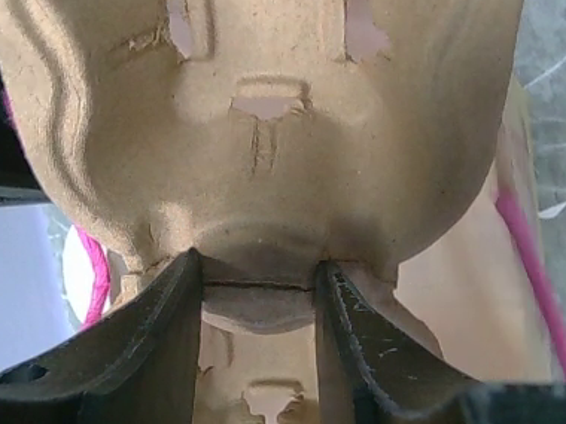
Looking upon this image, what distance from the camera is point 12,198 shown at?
0.540 feet

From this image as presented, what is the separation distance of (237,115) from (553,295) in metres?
0.290

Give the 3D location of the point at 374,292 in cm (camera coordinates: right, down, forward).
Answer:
(2.2, 1.9, 14.0)

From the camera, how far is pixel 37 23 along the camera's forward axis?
4.69 inches

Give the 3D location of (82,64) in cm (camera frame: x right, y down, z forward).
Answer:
(-4.3, -3.2, 12.6)

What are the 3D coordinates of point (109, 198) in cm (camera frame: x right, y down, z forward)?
(-4.2, -0.3, 14.3)

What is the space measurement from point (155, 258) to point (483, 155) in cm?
8.4

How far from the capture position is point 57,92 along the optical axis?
0.414ft

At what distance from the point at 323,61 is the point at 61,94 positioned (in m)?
0.067

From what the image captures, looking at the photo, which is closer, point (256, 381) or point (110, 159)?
point (110, 159)

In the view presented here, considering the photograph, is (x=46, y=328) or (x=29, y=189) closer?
(x=29, y=189)

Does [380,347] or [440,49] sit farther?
[440,49]

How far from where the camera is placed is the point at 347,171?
14.9 centimetres

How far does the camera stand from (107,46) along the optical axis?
133mm

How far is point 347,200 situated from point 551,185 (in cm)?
27.6

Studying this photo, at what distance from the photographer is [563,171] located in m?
0.369

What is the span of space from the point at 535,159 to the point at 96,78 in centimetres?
32.4

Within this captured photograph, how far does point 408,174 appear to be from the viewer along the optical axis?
137 mm

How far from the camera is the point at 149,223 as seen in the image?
0.149 metres

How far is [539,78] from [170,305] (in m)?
0.344

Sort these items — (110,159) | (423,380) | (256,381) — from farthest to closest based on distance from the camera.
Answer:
(256,381)
(110,159)
(423,380)

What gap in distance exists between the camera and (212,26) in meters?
0.153

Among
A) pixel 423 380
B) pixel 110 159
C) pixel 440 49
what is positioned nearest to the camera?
pixel 423 380
